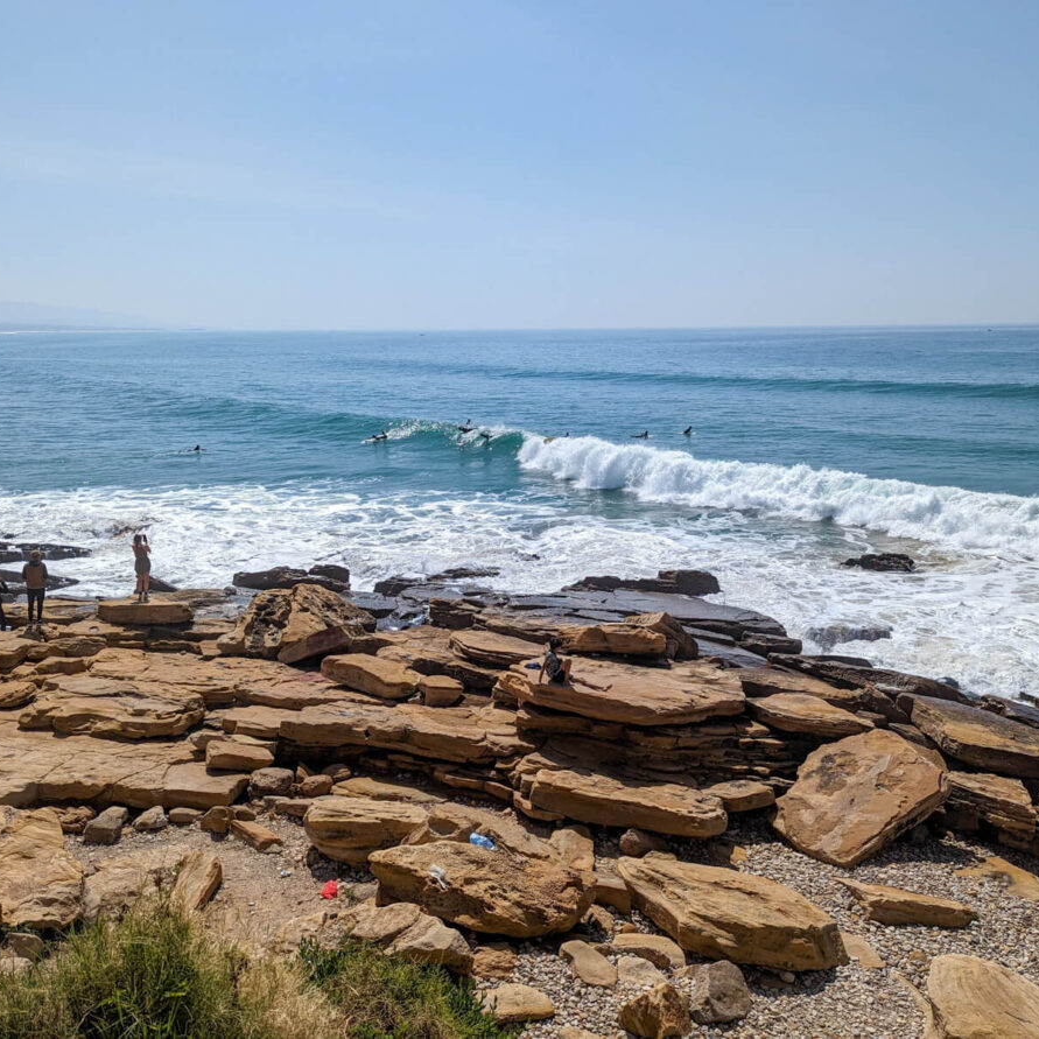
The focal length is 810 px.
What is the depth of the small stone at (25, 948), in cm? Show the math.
Endpoints: (4, 945), (45, 945)
True span ≈ 28.7 cm
Apparent span = 45 - 4 = 41 px
Depth = focal length · true span / apparent span = 810 · 28.7 / 41 = 567.0 cm
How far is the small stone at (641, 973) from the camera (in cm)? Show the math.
Endpoints: (617, 977), (666, 979)
True span ≈ 38.0 cm
Apparent span = √((666 - 617)² + (979 - 977)²) = 49 px
Depth = focal length · true span / apparent span = 810 · 38.0 / 49 = 628.2 cm
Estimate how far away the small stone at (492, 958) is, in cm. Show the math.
Endpoints: (473, 960), (517, 960)
True span ≈ 34.3 cm
Apparent span = 517 - 473 = 44 px
Depth = focal length · true span / apparent span = 810 · 34.3 / 44 = 631.4 cm
